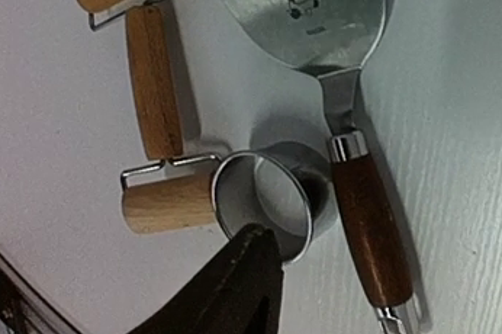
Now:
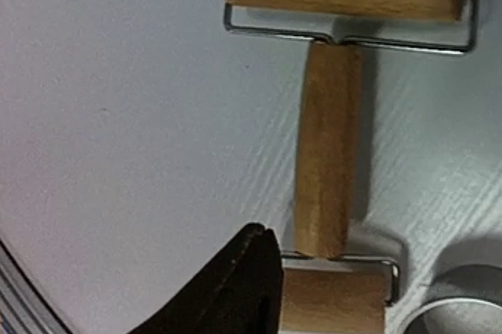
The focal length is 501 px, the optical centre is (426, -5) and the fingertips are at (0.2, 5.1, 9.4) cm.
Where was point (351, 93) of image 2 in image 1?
[150, 34]
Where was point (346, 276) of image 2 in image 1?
[188, 176]
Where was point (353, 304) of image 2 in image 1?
[188, 191]
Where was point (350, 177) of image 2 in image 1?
[165, 94]
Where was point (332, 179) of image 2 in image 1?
[150, 95]
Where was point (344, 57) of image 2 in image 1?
[141, 12]
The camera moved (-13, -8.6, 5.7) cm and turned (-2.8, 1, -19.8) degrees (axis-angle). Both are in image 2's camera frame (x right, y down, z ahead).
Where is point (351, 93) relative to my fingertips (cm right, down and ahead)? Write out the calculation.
Same point in image 1: (150, 34)
Lens distortion: too large to triangulate
Depth by eye ~ 20.6 cm
Right of the camera = (x - centre x) * depth / focal length = (351 - 426) * 20.6 / 501 = -3.1 cm
Down from the camera = (y - centre y) * depth / focal length = (93 - (-5)) * 20.6 / 501 = 4.0 cm
From the fingertips = (right, down, depth) - fingertips = (-3.1, 4.0, 20.6) - (0.2, 5.1, 9.4) = (-3.3, -1.1, 11.2) cm
Between the fingers? no
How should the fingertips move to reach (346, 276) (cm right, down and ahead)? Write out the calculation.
Same point in image 1: (188, 176)
Lens distortion: too large to triangulate
Depth by eye ~ 19.4 cm
Right of the camera ~ -3.5 cm
Down from the camera ~ 12.3 cm
From the fingertips = (right, down, depth) - fingertips = (-3.5, 12.3, 19.4) - (0.2, 5.1, 9.4) = (-3.7, 7.2, 10.0) cm
Between the fingers? no
